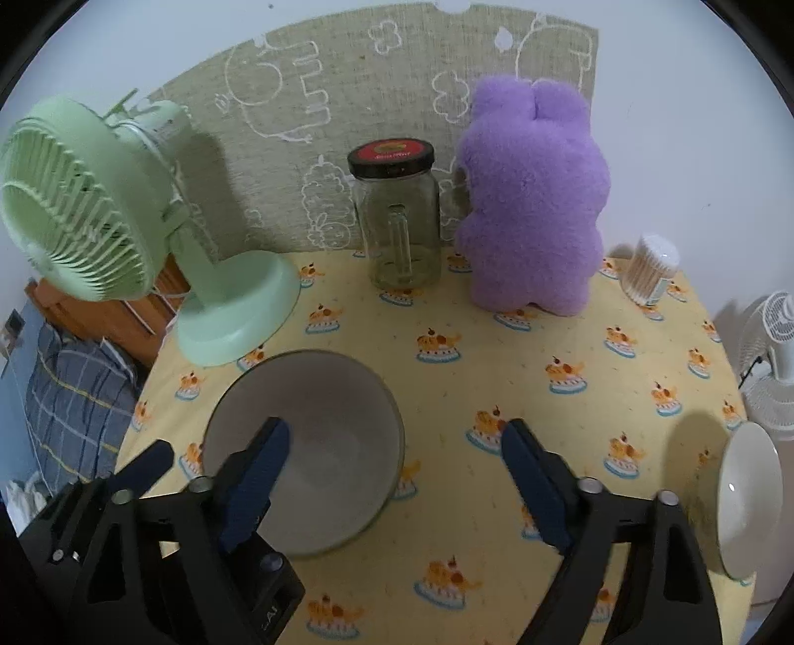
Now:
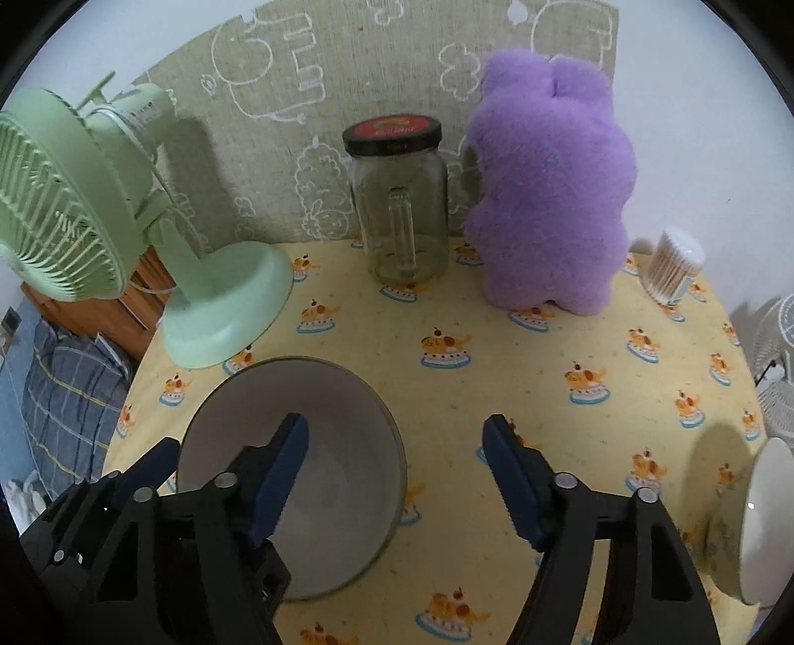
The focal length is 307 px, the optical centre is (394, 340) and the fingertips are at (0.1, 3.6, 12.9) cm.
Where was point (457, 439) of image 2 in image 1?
[448, 422]
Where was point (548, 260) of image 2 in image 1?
[528, 267]
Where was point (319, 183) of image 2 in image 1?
[324, 198]
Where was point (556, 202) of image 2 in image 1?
[533, 216]
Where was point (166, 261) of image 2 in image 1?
[183, 266]
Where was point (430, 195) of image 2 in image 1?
[424, 211]
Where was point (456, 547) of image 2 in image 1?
[449, 518]
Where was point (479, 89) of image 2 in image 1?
[468, 112]
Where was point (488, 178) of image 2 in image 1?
[474, 195]
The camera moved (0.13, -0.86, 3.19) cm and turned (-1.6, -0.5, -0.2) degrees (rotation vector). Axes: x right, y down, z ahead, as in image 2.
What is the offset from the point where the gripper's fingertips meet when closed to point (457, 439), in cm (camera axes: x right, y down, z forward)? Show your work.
In image 1: (448, 422)
Lens distortion: small
Without the rotation = (448, 422) rotated by (1.6, 0.5, 0.2) degrees = (450, 413)
Disparity in y = 413 − 439 = -26 px
Pixels from centre = 413 − 340 = 73 px
Depth = (focal length × move down − pixels from centre × move ahead) ÷ disparity = (307 × (-0.86) − 73 × 3.19) ÷ (-26) = (-264.02 − 232.87) ÷ (-26) = -496.89 ÷ (-26) = 19.1 cm
Right of the camera ≈ 4.1 cm
Down from the camera ≈ 6.5 cm
From the fingertips = (right, down, depth) − fingertips = (4.1, 6.5, 19.1) − (0.1, 3.6, 12.9) = (4.0, 2.9, 6.2) cm
If I closed now, would that point be between the fingertips? no
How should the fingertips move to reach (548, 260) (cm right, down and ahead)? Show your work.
In image 1: (528, 267)
Lens distortion: too large to triangulate
Depth by eye ≈ 19.6 cm
Right of the camera ≈ 11.1 cm
Down from the camera ≈ -5.8 cm
From the fingertips = (right, down, depth) − fingertips = (11.1, -5.8, 19.6) − (0.1, 3.6, 12.9) = (11.0, -9.4, 6.7) cm
If I closed now, would that point be between the fingertips? no
